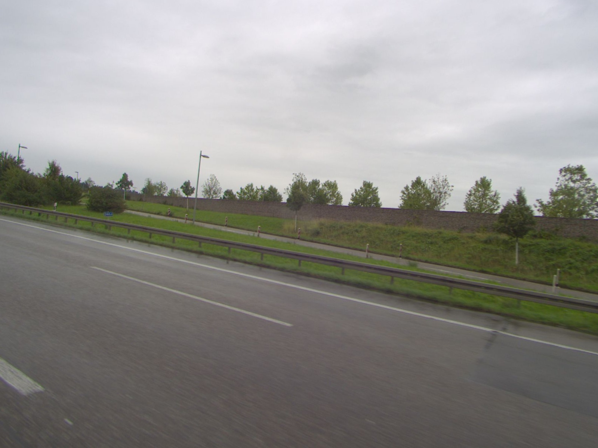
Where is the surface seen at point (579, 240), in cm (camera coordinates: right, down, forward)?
(2166, 121, 2784)

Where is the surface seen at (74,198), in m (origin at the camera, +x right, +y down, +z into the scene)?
(-23.25, -2.55, 39.15)

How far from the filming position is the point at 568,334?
8.42 metres

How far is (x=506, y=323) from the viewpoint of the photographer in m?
8.83

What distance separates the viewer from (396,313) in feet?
27.4

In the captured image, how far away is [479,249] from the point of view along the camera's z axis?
29605mm

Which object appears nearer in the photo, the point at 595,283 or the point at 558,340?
the point at 558,340

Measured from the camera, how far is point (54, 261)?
9478mm

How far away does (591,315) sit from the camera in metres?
11.7

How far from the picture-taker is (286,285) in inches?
421

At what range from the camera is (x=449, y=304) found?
11.3 meters

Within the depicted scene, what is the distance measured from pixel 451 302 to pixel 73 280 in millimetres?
10001

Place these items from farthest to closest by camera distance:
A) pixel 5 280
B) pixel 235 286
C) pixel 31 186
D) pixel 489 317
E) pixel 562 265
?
pixel 31 186 → pixel 562 265 → pixel 489 317 → pixel 235 286 → pixel 5 280

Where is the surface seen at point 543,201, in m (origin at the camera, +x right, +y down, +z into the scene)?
(24.90, -2.19, 36.78)

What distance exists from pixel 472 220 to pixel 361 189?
127 ft

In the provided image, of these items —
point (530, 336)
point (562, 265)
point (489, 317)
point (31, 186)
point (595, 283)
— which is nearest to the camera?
point (530, 336)

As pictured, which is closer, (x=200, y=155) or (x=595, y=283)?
(x=595, y=283)

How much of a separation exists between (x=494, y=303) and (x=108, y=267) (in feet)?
40.9

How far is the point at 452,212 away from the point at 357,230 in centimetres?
932

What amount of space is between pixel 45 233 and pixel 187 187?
38793mm

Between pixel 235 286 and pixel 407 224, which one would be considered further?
pixel 407 224

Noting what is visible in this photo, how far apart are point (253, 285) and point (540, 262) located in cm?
2496

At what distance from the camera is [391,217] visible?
39509mm
